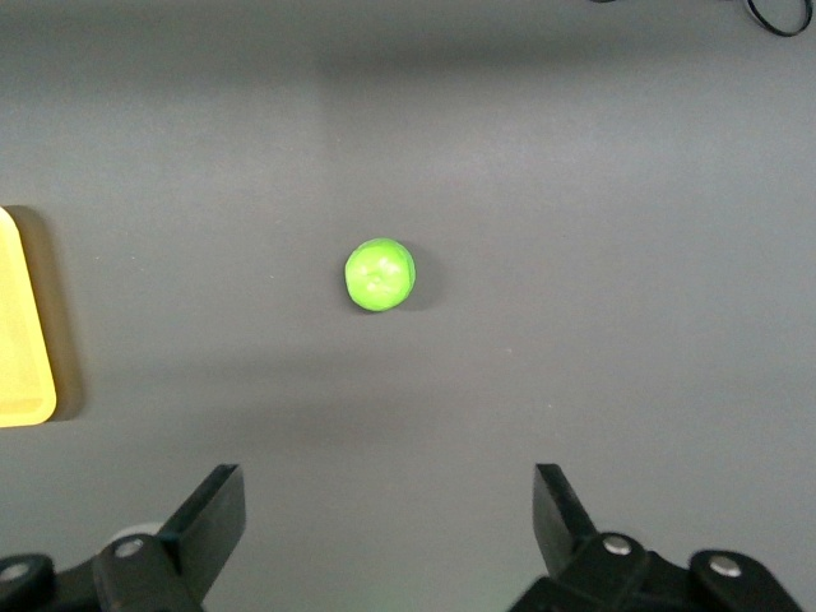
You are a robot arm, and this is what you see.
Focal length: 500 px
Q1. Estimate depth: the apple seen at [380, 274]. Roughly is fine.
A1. Estimated at 50 centimeters.

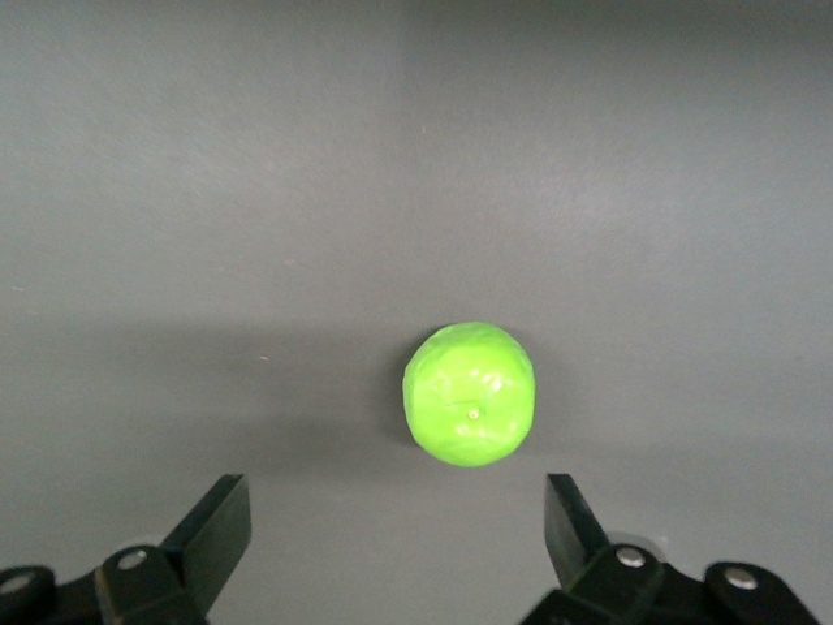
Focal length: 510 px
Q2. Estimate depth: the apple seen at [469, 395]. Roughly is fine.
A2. Estimated at 24 centimeters.

